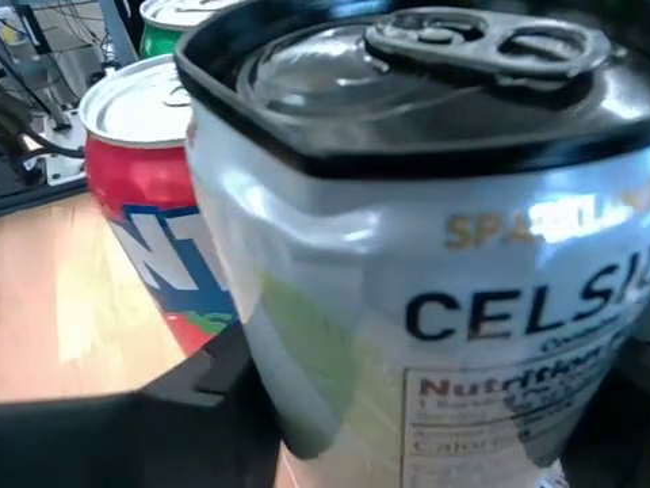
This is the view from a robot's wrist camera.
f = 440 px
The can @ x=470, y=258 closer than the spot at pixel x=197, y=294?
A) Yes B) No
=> A
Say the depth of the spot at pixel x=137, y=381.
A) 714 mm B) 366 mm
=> B
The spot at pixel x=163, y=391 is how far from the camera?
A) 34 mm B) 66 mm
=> B
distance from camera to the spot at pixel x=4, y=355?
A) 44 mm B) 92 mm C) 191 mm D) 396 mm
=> D
